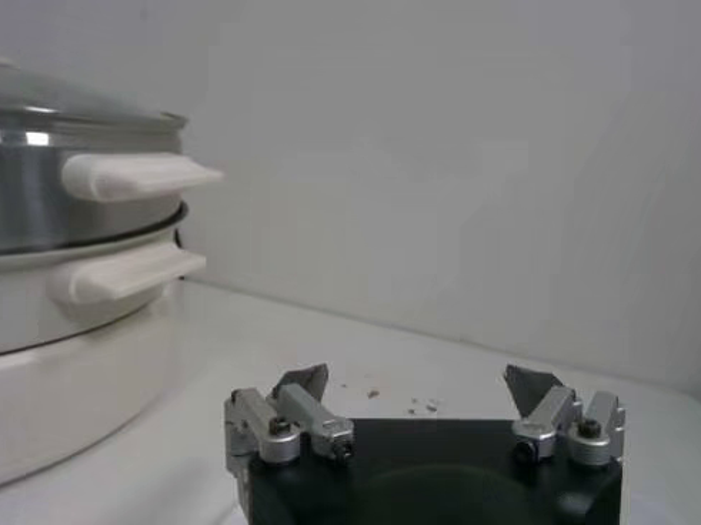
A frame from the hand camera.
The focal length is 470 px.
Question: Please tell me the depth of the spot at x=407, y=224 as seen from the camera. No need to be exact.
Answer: 55 centimetres

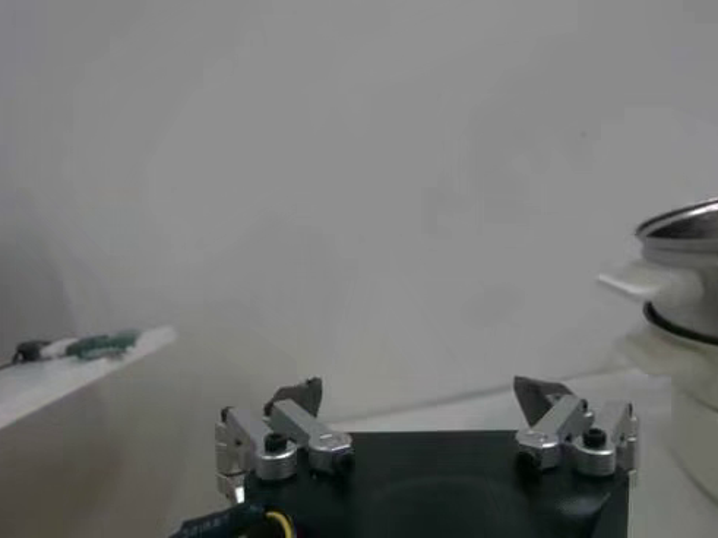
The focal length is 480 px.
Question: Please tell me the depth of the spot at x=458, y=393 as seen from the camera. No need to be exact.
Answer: 69 centimetres

